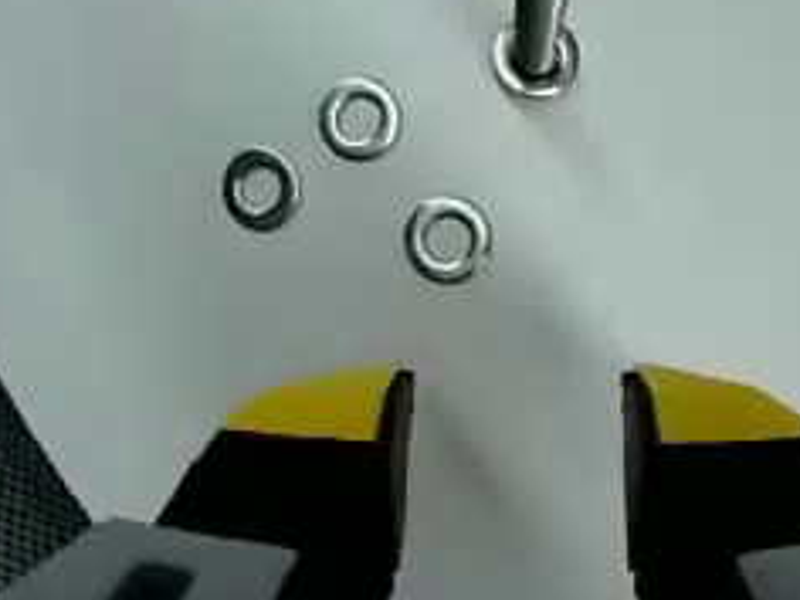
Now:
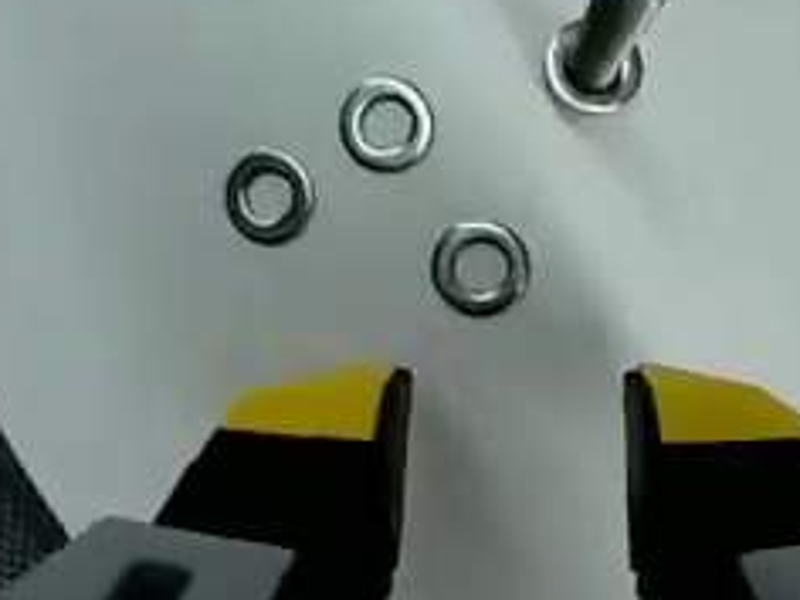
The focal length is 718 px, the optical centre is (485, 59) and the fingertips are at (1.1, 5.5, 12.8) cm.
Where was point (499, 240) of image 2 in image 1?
[463, 214]
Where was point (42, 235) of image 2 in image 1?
[58, 238]
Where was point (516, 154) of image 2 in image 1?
[472, 138]
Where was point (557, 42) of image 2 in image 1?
[502, 37]
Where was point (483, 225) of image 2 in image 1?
[448, 201]
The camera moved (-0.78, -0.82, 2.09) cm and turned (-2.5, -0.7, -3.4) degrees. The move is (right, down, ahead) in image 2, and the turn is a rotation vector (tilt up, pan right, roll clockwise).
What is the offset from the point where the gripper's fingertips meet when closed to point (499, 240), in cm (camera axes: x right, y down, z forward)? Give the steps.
In image 1: (463, 214)
Lens distortion: small
Without the rotation = (463, 214) rotated by (2.5, 0.7, 3.4) degrees = (464, 180)
Disparity in y = 180 - 240 = -60 px
Pixels from centre = 180 - 59 = 121 px
Depth = (focal length * move down - pixels from centre * move ahead) / disparity = (718 * (-0.82) - 121 * 2.09) / (-60) = (-588.76 - 252.89) / (-60) = -841.65 / (-60) = 14.0 cm
Right of the camera = (x - centre x) * depth / focal length = (499 - 485) * 14.0 / 718 = 0.3 cm
Down from the camera = (y - centre y) * depth / focal length = (240 - 59) * 14.0 / 718 = 3.5 cm
From the fingertips = (right, down, depth) - fingertips = (0.3, 3.5, 14.0) - (1.1, 5.5, 12.8) = (-0.8, -2.0, 1.2) cm
Between the fingers? no
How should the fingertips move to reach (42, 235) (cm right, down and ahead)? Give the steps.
In image 1: (58, 238)
Lens distortion: large, but it has little effect on this depth
Without the rotation = (58, 238) rotated by (2.5, 0.7, 3.4) degrees = (65, 179)
Disparity in y = 179 - 235 = -56 px
Pixels from centre = 179 - 59 = 120 px
Depth = (focal length * move down - pixels from centre * move ahead) / disparity = (718 * (-0.82) - 120 * 2.09) / (-56) = (-588.76 - 250.8) / (-56) = -839.56 / (-56) = 15.0 cm
Right of the camera: about -11.0 cm
Down from the camera: about 4.4 cm
From the fingertips = (right, down, depth) - fingertips = (-11.0, 4.4, 15.0) - (1.1, 5.5, 12.8) = (-12.1, -1.1, 2.2) cm
Between the fingers? no
